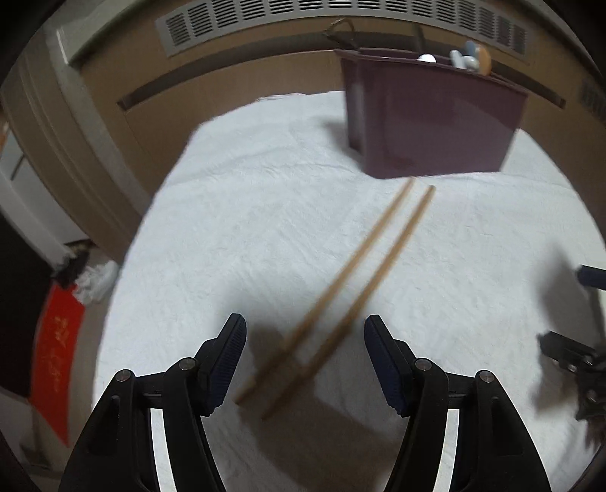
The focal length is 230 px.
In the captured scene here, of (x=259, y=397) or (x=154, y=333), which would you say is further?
(x=154, y=333)

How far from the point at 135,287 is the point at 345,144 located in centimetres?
24.0

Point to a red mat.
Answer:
[57,347]

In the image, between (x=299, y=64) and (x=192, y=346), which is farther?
(x=299, y=64)

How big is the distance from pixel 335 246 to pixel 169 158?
40.9cm

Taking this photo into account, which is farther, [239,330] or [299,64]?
[299,64]

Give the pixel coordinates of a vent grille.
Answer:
[303,14]

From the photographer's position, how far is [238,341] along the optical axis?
10.0 centimetres

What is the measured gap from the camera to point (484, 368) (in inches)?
3.60

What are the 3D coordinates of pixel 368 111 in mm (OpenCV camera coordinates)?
(46, -103, 139)

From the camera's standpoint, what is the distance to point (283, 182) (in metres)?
0.19

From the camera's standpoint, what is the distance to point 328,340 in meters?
0.12

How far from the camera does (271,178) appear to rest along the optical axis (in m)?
0.20

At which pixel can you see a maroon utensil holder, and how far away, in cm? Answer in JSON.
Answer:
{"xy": [435, 125], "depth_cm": 13.8}

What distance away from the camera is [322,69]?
0.25m

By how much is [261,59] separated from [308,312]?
1.099 ft

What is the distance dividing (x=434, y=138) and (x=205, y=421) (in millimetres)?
250

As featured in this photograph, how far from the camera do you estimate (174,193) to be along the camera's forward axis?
0.21m

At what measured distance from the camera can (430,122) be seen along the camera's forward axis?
136mm

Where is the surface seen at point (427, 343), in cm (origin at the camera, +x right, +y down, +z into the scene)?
(6.8, 4.8, 10.9)
